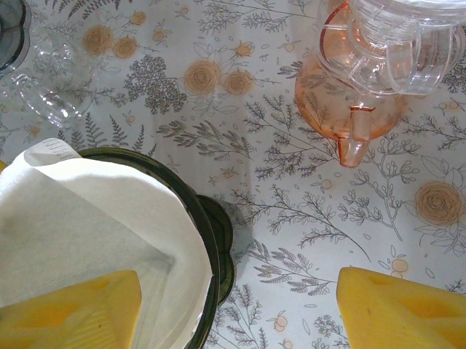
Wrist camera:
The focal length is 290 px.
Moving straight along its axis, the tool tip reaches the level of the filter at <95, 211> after 5 cm.
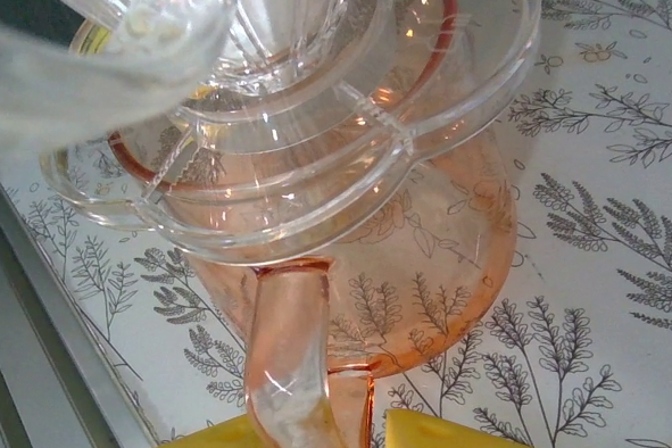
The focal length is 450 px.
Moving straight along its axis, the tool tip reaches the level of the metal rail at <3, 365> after 9 cm.
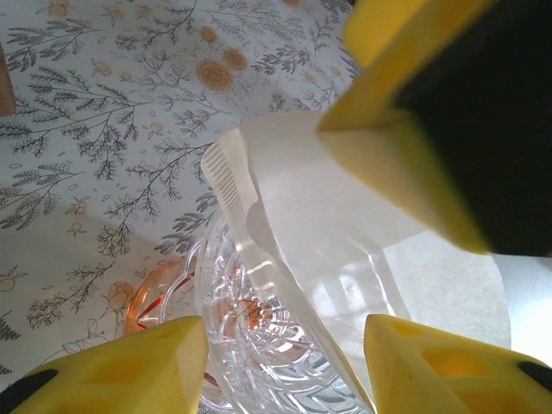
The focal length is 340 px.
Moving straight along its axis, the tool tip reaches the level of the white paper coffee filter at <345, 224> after 5 cm.
